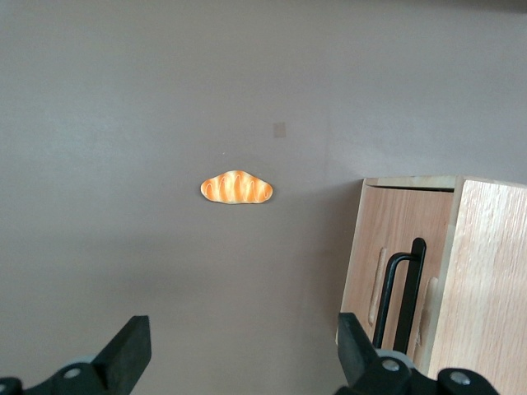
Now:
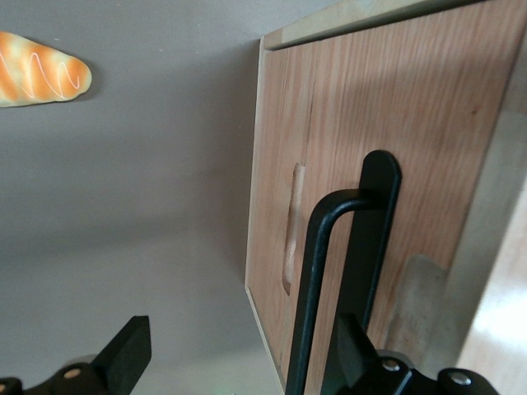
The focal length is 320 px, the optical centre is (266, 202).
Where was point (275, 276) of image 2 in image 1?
[363, 319]
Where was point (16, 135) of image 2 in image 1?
[227, 217]
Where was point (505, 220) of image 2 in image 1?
[449, 255]
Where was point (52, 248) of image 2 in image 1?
[225, 284]
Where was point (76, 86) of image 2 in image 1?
[266, 197]
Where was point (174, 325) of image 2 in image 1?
[282, 358]
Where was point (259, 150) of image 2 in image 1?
[357, 242]
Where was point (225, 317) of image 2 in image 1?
[318, 362]
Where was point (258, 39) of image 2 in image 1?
[362, 179]
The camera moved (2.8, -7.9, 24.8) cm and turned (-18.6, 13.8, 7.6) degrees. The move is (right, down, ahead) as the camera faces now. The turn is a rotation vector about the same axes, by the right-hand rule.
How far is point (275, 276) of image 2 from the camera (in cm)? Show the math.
In image 1: (363, 319)
Lens distortion: small
With the camera's turn undone = (363, 319) rotated by (18.6, -13.8, -7.6) degrees = (286, 200)
Shift in y = 200 - 276 = -76 px
Pixels from centre = 200 - 202 = -2 px
Depth = (focal length * move down - pixels from centre * move ahead) / shift = (320 * (-7.9) - (-2) * 24.8) / (-76) = (-2528 - (-49.6)) / (-76) = -2478.4 / (-76) = 32.6 cm
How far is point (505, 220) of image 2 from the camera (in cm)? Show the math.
In image 1: (449, 255)
Lens distortion: small
With the camera's turn undone = (449, 255) rotated by (18.6, -13.8, -7.6) degrees = (357, 132)
Shift in x = 357 - 505 = -148 px
Pixels from centre = 357 - 266 = 91 px
Depth = (focal length * move right - pixels from centre * move ahead) / shift = (320 * 2.8 - 91 * 24.8) / (-148) = (896 - 2256.8) / (-148) = -1360.8 / (-148) = 9.2 cm
